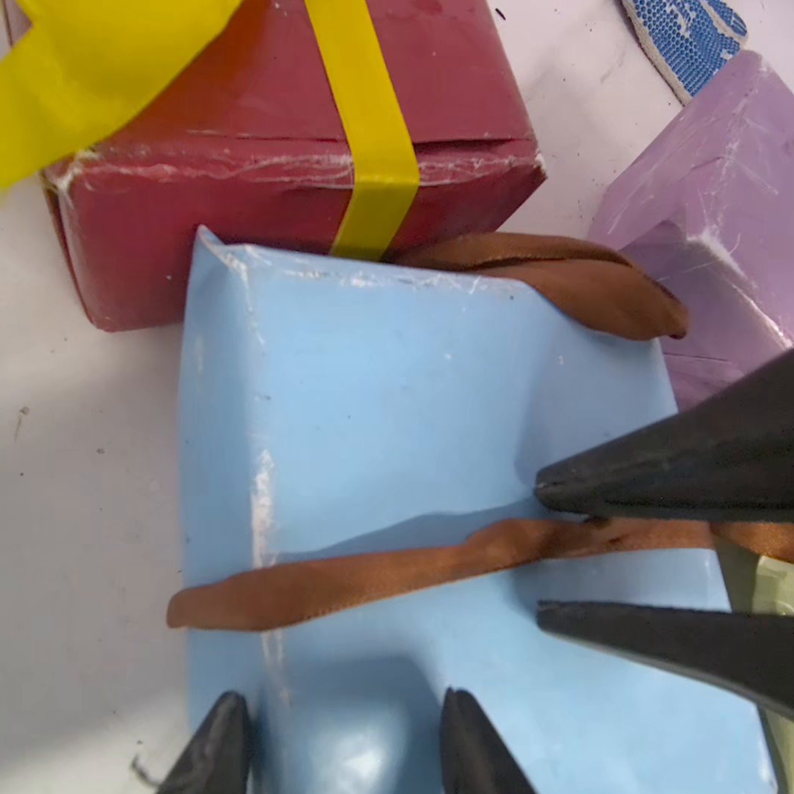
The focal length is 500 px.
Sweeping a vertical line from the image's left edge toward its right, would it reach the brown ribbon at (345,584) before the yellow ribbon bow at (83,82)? no
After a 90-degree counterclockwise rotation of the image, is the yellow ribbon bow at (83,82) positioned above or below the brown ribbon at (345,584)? below
